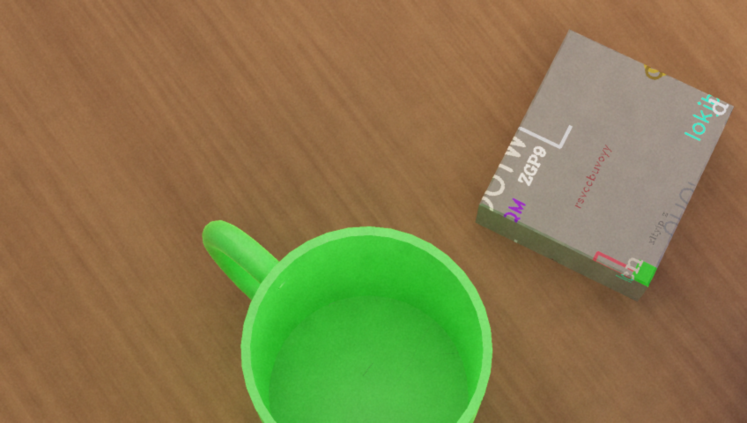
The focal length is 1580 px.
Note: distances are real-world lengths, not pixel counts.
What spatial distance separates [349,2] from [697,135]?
153 mm

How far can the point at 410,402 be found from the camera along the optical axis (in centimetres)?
60.2

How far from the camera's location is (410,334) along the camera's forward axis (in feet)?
2.00

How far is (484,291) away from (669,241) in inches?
2.92

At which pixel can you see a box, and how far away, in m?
[603,165], 0.603 m

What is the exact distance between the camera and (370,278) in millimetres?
585

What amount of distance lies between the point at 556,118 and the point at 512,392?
107mm

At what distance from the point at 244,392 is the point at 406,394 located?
0.205 ft

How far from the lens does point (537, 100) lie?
2.004ft

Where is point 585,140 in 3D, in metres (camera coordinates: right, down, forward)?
(0.082, -0.027, 0.606)

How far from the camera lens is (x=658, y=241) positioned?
23.43 inches

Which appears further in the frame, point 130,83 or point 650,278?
point 130,83

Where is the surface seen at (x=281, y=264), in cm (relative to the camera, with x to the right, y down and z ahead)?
(-3.1, 1.8, 52.4)

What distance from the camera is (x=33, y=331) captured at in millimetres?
614

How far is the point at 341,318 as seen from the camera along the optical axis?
611 millimetres

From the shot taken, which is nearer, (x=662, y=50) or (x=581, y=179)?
(x=581, y=179)

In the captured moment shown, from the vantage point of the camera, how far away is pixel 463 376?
0.60 m
